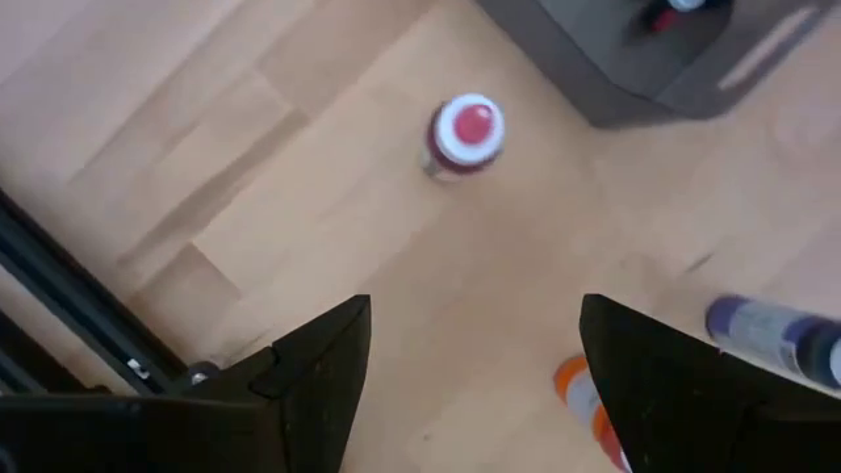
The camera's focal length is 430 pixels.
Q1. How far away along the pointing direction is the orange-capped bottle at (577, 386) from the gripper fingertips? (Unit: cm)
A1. Counting only the direction the gripper points, the orange-capped bottle at (577, 386) is ahead of the jaw tips by 11.5 centimeters.

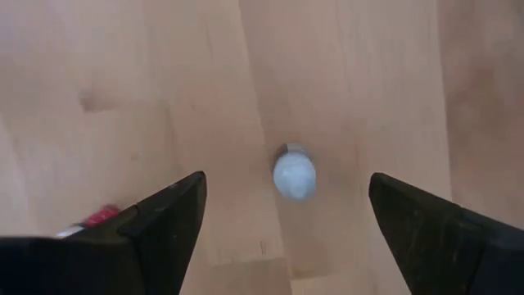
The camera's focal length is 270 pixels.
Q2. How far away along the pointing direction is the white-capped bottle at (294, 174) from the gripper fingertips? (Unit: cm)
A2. Counting only the direction the gripper points, the white-capped bottle at (294, 174) is ahead of the jaw tips by 0.5 centimeters.

